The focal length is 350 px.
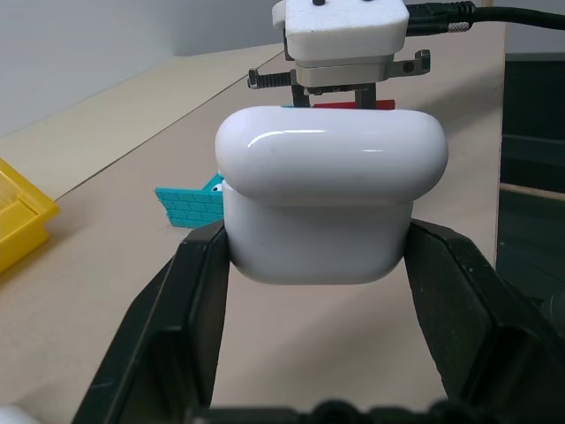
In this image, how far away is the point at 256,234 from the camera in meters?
0.085

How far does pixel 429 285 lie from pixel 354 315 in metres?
0.086

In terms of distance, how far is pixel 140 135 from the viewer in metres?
0.450

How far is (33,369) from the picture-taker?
0.177 meters

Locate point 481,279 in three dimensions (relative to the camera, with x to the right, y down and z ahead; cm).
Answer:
(3.8, 1.3, 6.5)

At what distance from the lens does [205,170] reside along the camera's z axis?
32.6 centimetres

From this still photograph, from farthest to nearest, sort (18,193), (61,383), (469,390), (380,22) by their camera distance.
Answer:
1. (18,193)
2. (61,383)
3. (380,22)
4. (469,390)

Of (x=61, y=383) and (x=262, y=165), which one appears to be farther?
(x=61, y=383)

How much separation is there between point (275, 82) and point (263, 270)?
0.486 feet

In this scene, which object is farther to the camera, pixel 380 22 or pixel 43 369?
pixel 43 369

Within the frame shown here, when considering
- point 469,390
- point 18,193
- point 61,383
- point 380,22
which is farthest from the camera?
point 18,193

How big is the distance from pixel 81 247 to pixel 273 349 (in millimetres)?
187

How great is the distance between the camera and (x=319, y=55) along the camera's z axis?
0.426ft

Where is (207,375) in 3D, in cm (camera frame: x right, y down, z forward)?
(-1.5, 3.3, 6.9)

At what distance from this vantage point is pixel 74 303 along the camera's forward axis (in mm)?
213

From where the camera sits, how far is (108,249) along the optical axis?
252 millimetres

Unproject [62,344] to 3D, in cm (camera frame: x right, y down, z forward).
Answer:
(-12.1, 7.2, 18.7)

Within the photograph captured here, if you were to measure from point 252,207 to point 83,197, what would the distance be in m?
0.317

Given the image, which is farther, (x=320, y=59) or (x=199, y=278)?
(x=320, y=59)

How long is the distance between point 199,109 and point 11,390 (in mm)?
395

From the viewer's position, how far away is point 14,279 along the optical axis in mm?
247

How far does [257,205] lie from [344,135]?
26 millimetres

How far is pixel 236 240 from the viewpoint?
89mm
